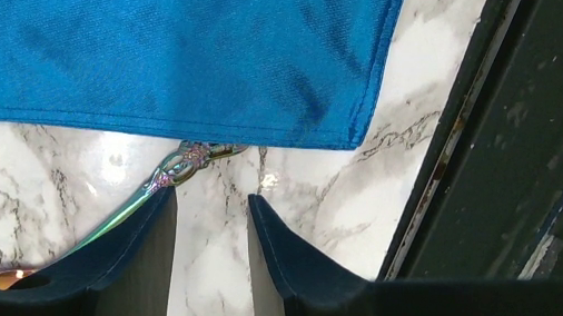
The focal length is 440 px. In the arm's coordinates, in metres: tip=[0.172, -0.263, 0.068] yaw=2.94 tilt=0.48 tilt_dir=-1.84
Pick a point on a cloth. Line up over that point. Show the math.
Cloth: at (207, 9)
Where the gripper would land: (208, 146)
Error right in the image ≈ 0.001 m
Error up in the image ≈ 0.059 m
Image right, in the arm's axes = (cos(yaw), sin(yaw)) = (cos(2.94), sin(2.94)) = (-0.980, 0.200)
Image up, in the arm's axes = (-sin(yaw), cos(yaw)) = (-0.200, -0.980)
Move = error right × image right + error up × image up = 0.001 × (-0.980, 0.200) + 0.059 × (-0.200, -0.980) = (-0.013, -0.058) m
Goal = tip + move = (0.172, -0.263) + (-0.013, -0.058) = (0.159, -0.321) m
Distance to move = √((-0.013)² + (-0.058)²) = 0.059 m
Already lined up (within 0.02 m)? 0.059 ≥ 0.02, so no
